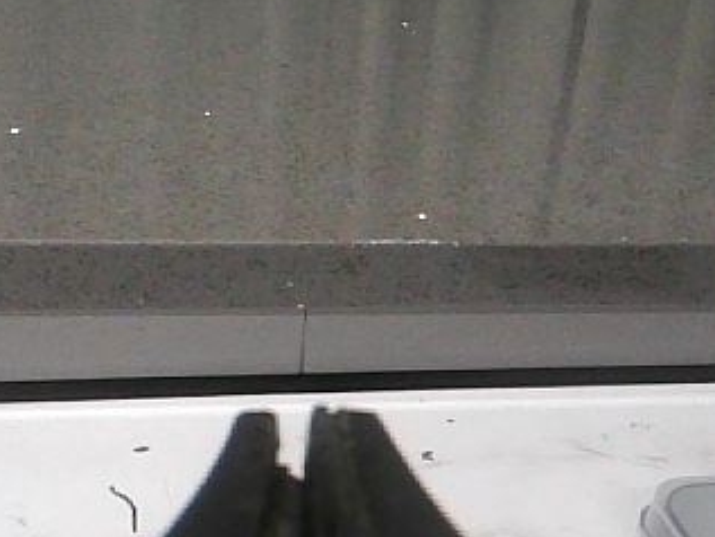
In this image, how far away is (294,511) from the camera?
0.348 ft

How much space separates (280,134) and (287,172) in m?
0.063

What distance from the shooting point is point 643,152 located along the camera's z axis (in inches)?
28.79

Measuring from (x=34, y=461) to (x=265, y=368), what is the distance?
0.134m

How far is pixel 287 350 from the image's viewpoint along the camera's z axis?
23.97 inches

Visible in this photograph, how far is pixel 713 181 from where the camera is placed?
696mm

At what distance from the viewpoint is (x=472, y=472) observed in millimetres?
568

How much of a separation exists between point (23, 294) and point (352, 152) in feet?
0.753

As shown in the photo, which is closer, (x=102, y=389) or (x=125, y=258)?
(x=125, y=258)

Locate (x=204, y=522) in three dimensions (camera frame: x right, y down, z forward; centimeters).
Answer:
(-1.3, 2.2, 9.6)

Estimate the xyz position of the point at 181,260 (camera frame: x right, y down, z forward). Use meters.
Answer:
(-0.090, -0.004, 0.565)

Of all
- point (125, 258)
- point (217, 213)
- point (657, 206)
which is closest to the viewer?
point (125, 258)

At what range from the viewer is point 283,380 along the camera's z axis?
0.620 metres

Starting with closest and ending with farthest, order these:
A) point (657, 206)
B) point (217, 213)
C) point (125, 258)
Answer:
1. point (125, 258)
2. point (217, 213)
3. point (657, 206)

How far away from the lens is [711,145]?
75.6 centimetres

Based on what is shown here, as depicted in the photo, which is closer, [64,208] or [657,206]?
[64,208]

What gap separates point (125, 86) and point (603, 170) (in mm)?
331

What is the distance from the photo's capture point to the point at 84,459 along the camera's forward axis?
1.807ft

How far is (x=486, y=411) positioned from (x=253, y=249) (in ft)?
0.529

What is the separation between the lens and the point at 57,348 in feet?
1.907

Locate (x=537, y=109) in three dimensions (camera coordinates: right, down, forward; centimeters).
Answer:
(12.9, -11.4, 79.4)

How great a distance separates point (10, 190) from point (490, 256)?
263mm
